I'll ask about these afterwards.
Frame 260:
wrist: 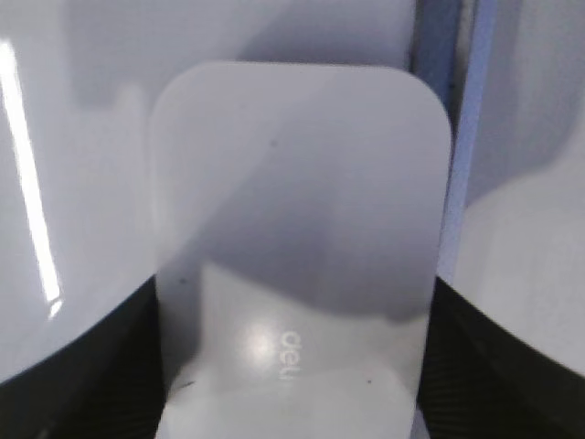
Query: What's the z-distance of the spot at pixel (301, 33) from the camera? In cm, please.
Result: Approx. 11.8 centimetres.
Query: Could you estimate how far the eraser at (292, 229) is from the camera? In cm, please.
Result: Approx. 9.6 centimetres.
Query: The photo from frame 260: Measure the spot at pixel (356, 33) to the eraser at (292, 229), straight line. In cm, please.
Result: Approx. 5.7 centimetres.
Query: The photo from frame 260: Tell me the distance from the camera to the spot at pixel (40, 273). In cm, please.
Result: Approx. 14.8 centimetres.
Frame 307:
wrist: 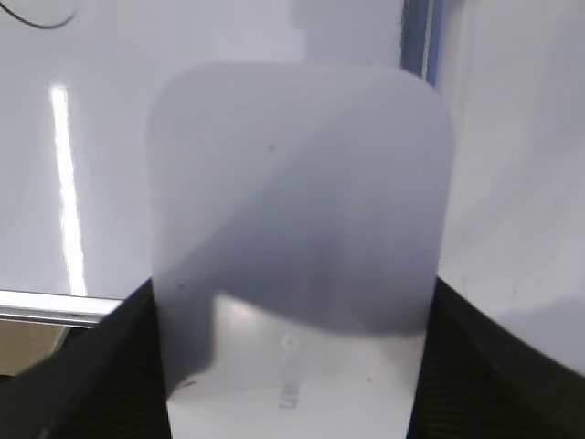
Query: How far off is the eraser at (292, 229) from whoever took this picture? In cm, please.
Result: Approx. 9.6 centimetres.
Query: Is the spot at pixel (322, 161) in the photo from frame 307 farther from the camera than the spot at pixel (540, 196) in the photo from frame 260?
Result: No.
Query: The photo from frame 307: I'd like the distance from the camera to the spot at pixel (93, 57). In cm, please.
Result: Approx. 24.6 centimetres.
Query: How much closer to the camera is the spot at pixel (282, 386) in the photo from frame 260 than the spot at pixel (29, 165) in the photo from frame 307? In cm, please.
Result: 16.2 centimetres.
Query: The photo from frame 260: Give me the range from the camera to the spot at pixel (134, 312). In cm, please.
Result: Approx. 9.4 centimetres.
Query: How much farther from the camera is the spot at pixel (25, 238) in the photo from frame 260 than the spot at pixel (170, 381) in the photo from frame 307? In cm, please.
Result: 3.7 centimetres.
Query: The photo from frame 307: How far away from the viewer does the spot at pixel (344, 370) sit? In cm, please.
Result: Approx. 10.5 centimetres.
